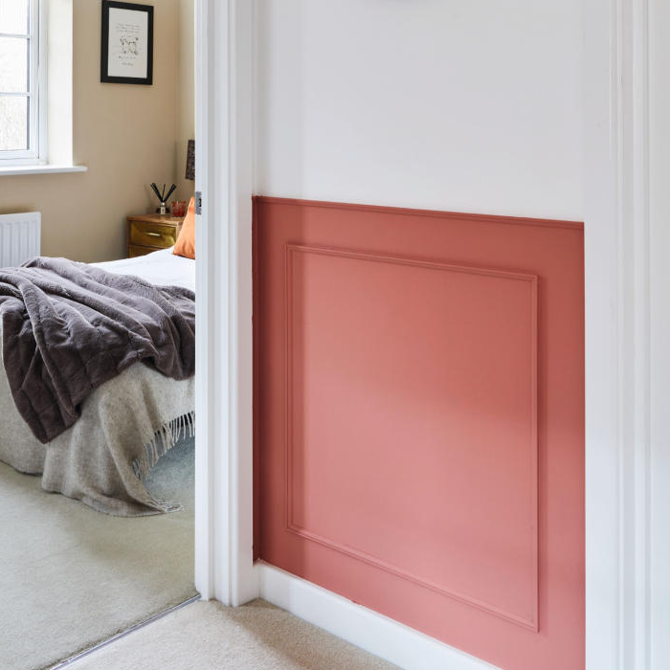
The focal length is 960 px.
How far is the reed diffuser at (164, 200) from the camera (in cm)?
622.7
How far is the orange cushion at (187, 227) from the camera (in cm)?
494.5
